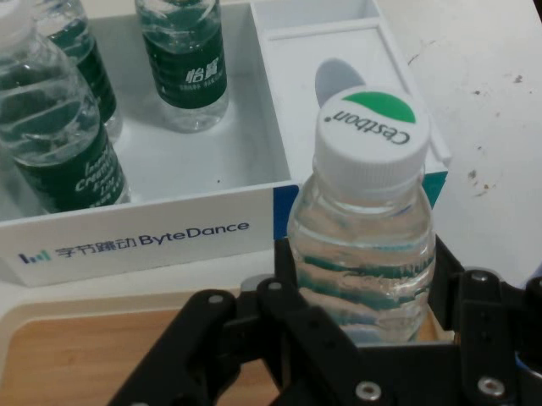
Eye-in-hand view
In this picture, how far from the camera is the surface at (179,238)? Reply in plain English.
The surface at (179,238) sits 35.4 cm from the camera.
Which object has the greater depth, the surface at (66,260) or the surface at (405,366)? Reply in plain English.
Of the surface at (66,260) and the surface at (405,366), the camera is farther from the surface at (66,260).
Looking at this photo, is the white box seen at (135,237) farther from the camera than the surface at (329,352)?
Yes.
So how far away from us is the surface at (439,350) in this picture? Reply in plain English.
The depth at the surface at (439,350) is 11.6 cm.
